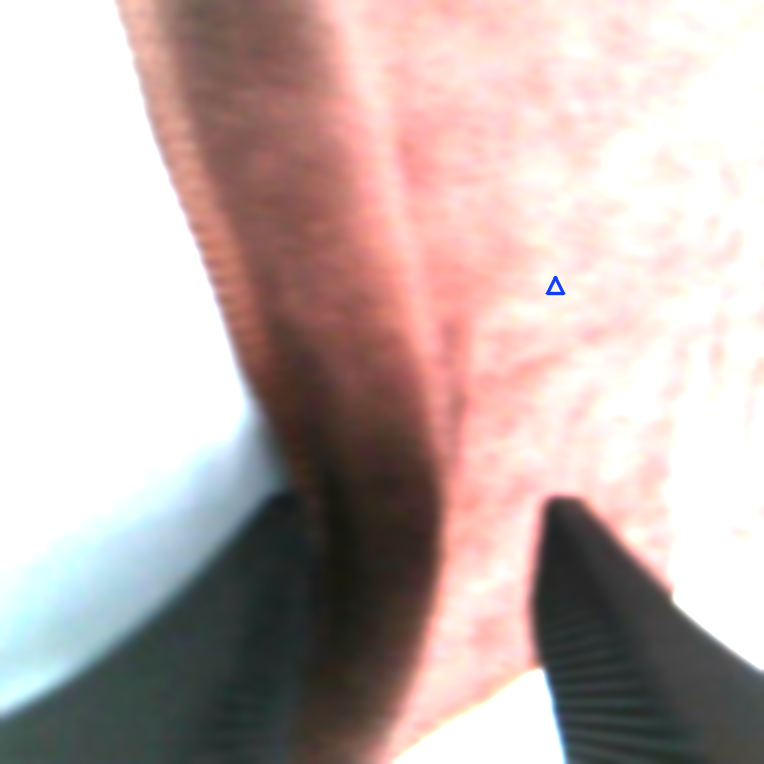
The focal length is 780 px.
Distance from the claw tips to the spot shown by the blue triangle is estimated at 7.1 centimetres.
